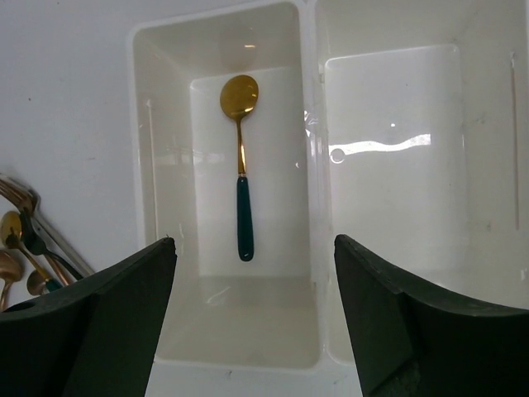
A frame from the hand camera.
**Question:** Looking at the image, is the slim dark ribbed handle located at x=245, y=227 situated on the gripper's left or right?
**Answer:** left

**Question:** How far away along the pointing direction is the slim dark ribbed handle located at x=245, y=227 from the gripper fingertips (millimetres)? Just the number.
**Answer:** 108

